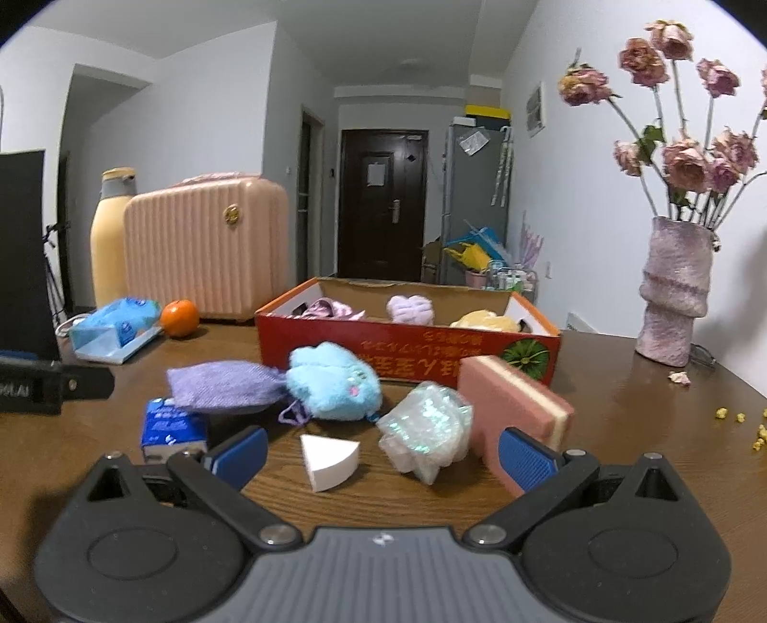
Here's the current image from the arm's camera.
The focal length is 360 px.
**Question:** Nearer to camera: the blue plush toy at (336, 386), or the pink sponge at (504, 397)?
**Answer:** pink sponge

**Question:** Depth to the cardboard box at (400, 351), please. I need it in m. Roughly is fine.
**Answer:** 0.37

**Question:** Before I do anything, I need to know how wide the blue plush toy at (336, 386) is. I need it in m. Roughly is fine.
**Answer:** 0.08

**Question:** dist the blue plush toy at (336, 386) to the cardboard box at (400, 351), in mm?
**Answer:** 97

